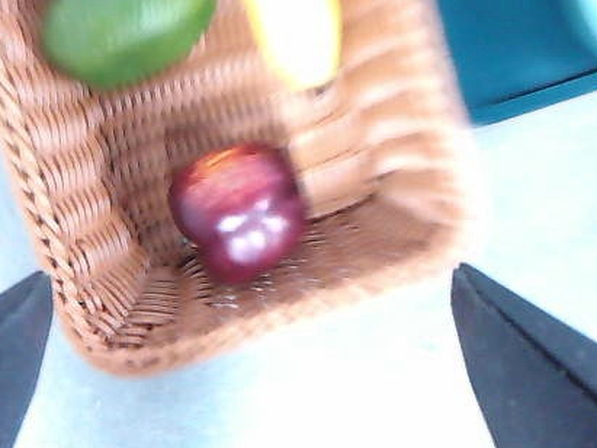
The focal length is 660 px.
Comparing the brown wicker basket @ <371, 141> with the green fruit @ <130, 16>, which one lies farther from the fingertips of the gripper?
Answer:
The brown wicker basket
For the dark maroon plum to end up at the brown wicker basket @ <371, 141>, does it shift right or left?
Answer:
Right
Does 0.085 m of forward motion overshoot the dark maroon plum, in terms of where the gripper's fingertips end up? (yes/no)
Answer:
No
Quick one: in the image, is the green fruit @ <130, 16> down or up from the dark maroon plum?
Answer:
Up
